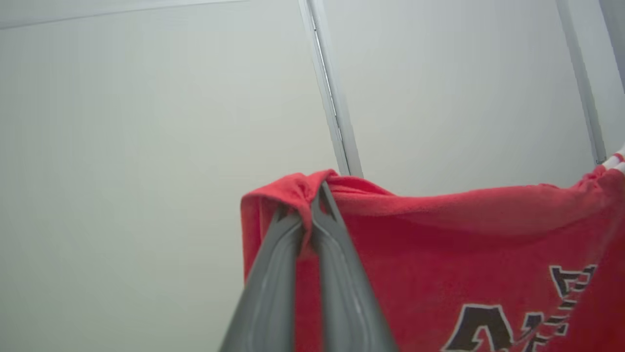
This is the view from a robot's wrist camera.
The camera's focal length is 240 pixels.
(1) Can you tell how much farther the camera is from pixel (x=389, y=123) than from pixel (x=84, y=167)? (Unit: meters) Return JSON.
Solution: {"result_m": 0.206}
(2) Find out if pixel (x=242, y=47) is farther than 1 m from the camera
Return JSON.
Solution: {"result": false}
(3) How much distance separates the camera from pixel (x=86, y=178)? (Unit: meters) Return JSON.
Solution: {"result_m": 0.554}
(4) Estimate the camera's range to pixel (x=360, y=171). (Unit: meters) Return JSON.
Solution: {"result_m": 0.729}
